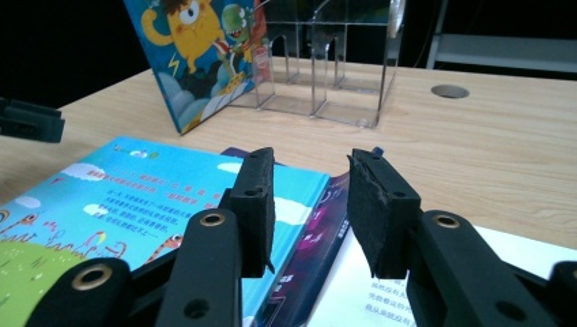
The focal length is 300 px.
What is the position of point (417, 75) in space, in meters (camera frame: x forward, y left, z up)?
(0.476, -0.209, 0.141)

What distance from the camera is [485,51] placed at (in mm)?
1561

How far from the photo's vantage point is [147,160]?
0.306 metres

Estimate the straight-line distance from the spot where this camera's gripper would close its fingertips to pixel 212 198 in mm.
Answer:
152

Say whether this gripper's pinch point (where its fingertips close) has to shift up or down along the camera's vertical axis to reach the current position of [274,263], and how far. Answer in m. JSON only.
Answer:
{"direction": "down", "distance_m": 0.057}

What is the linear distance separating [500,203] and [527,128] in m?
0.147

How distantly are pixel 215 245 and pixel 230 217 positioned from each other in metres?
0.011

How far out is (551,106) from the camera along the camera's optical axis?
14.36 inches

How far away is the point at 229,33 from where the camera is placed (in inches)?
15.95

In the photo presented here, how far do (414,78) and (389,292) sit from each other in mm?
382

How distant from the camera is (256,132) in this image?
0.361m

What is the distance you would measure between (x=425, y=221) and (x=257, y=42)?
0.356m

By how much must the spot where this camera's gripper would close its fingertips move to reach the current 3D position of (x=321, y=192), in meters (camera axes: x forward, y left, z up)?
(0.123, -0.018, -0.017)

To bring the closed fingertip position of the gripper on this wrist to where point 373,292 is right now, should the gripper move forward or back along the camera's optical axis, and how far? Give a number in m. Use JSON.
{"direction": "forward", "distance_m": 0.076}

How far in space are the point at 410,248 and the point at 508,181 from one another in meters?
0.249

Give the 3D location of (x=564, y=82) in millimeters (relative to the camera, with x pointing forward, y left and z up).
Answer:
(421, -396, 116)

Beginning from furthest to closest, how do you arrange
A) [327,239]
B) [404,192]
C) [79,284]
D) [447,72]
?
[447,72] > [327,239] > [404,192] > [79,284]

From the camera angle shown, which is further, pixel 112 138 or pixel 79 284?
pixel 112 138

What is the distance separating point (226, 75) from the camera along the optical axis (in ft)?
1.357

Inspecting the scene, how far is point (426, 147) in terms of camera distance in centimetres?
31.1

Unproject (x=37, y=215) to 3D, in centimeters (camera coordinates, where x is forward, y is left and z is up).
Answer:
(25.0, 21.3, -4.5)

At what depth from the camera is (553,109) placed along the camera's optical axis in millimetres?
360

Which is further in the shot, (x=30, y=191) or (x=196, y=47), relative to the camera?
(x=196, y=47)

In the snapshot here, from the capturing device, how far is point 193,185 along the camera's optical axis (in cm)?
26.2

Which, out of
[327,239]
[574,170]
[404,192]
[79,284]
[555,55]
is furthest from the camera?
[555,55]

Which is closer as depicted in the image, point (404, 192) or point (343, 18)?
point (404, 192)

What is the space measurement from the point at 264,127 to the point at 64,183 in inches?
8.52
